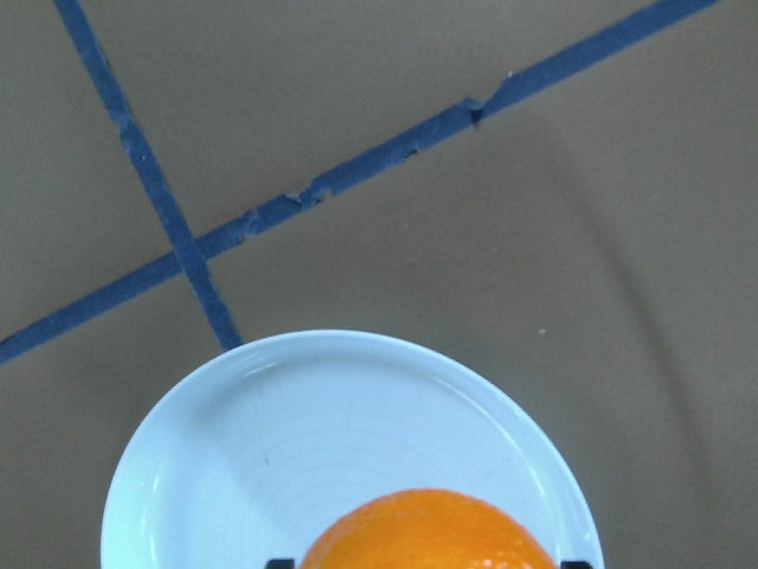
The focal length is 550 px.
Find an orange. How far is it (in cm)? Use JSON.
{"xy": [409, 528], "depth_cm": 13.5}
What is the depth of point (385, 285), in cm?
21.1
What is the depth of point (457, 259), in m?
0.207
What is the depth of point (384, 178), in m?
0.210
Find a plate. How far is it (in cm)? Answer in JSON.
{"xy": [296, 427], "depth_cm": 21.7}
